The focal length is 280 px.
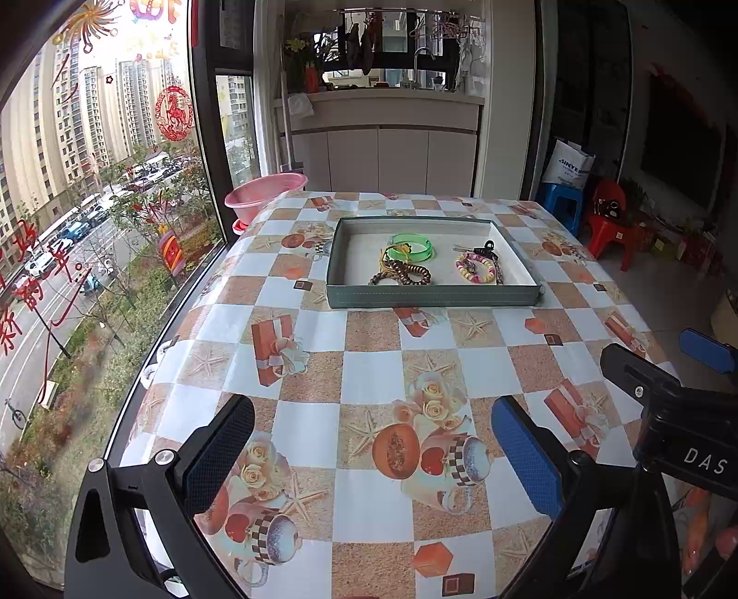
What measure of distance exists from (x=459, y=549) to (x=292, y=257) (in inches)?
17.67

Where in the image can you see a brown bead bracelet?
(401, 273)

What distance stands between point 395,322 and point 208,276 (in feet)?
3.608

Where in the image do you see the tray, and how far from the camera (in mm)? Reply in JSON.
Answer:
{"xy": [431, 295], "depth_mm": 353}

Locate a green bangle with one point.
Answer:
[412, 247]

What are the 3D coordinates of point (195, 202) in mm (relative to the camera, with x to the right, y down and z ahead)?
(-778, -494, 1006)

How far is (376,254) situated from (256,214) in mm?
848

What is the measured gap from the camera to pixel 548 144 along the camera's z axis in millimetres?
1277

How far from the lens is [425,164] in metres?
1.499

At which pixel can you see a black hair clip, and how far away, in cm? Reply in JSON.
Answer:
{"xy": [485, 251], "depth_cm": 44.3}

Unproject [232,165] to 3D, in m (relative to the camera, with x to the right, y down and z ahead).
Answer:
(-0.743, -0.800, 1.231)

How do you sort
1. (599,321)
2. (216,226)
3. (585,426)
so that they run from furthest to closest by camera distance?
(216,226) → (599,321) → (585,426)

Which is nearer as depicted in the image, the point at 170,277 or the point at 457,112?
the point at 170,277

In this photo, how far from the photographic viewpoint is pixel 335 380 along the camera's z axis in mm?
287

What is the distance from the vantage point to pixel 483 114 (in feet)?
4.006

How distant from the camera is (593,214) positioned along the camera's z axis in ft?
4.714

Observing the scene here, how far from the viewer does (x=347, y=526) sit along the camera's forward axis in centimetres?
18.0

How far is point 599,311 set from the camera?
0.353 m

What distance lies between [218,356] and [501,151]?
1655 millimetres

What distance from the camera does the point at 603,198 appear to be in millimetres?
1426

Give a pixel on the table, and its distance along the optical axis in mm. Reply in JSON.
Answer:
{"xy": [369, 378], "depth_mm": 289}

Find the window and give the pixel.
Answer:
[92,184]

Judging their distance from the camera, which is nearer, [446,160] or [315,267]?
[315,267]
